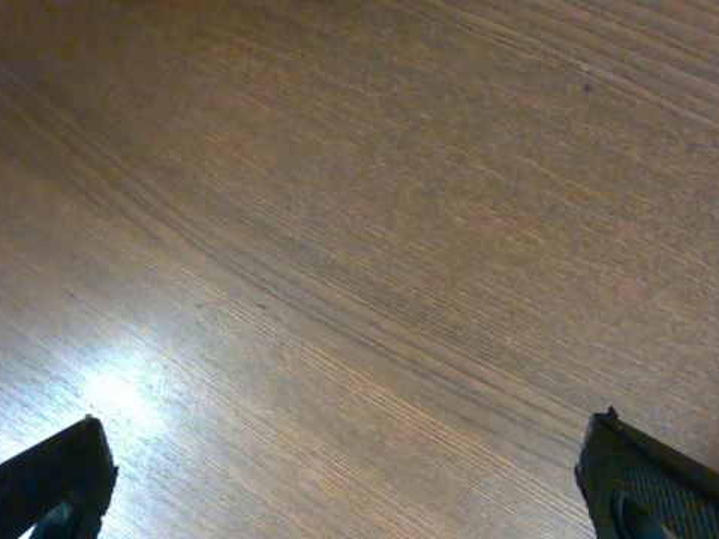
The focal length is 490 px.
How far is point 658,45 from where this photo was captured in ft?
0.712

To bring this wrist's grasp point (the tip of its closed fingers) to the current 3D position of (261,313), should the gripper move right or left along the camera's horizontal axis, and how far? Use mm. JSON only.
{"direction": "left", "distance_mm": 52}

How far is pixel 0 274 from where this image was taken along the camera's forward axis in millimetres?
317

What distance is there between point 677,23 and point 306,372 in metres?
0.241

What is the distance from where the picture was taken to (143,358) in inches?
11.43

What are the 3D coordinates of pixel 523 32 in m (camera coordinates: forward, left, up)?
(0.231, -0.078, 0.113)

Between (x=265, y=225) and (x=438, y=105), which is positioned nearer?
(x=438, y=105)

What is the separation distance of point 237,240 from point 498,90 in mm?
157

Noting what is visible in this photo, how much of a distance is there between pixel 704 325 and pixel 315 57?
227 millimetres

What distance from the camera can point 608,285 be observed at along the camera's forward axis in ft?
0.736

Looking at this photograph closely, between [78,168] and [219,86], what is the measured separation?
10.8 centimetres

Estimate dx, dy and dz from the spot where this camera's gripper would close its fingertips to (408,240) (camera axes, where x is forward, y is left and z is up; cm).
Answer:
(15.3, -2.7, 4.9)

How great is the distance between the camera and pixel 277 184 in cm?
26.5

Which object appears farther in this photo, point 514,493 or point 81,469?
point 514,493

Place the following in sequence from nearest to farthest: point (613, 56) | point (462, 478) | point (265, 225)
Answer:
point (613, 56), point (462, 478), point (265, 225)

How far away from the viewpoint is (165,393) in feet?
0.942

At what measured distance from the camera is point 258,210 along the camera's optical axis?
0.881 ft

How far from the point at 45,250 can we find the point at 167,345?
107 millimetres

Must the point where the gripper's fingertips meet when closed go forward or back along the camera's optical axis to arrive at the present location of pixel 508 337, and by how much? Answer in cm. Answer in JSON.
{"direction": "forward", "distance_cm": 14.1}

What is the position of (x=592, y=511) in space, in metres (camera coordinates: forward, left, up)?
(0.093, -0.044, -0.046)

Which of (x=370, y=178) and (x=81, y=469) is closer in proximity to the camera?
(x=81, y=469)

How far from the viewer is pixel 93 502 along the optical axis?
88 mm

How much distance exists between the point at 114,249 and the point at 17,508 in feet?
0.824

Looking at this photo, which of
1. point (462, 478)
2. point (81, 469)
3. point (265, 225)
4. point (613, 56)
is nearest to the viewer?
point (81, 469)

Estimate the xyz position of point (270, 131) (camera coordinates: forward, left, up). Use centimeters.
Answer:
(26.6, 4.9, 7.6)

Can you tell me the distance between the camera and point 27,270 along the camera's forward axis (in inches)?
12.25

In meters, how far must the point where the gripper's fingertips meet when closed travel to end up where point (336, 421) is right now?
0.172
